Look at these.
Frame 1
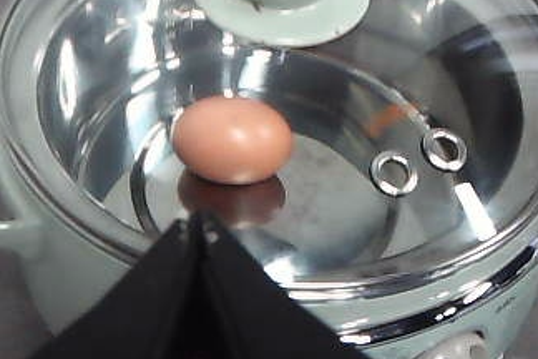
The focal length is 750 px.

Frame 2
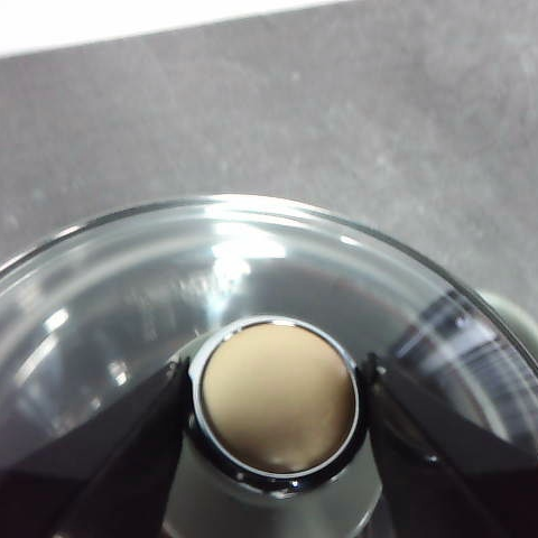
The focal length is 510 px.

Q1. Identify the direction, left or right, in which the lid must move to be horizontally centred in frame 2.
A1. right

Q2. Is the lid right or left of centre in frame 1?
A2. right

